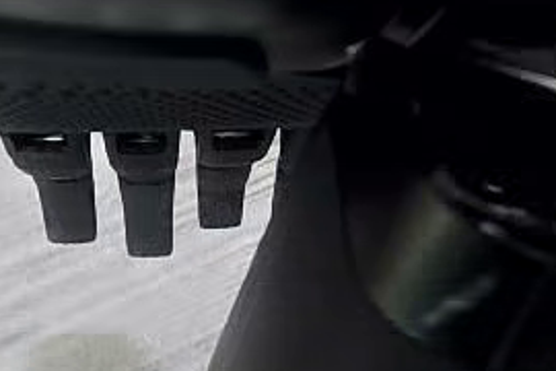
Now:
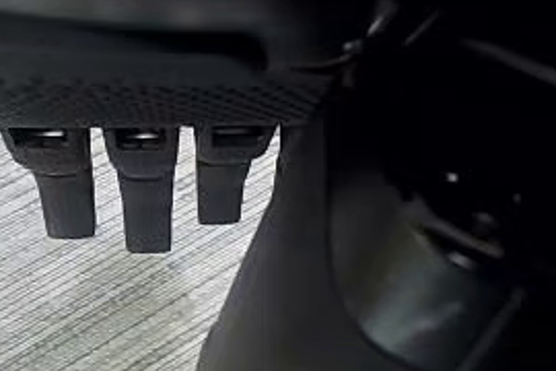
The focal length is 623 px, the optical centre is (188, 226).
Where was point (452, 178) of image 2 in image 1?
on the gripper
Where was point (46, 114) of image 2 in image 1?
on the gripper
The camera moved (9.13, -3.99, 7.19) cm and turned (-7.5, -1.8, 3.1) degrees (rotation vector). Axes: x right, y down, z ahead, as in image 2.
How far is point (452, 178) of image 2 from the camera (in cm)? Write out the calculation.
In image 1: it moves with the camera, so can't triangulate
Depth by eye ≈ 6.0 cm
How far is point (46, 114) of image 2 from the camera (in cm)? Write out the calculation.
In image 1: it moves with the camera, so can't triangulate
Depth by eye ≈ 7.8 cm
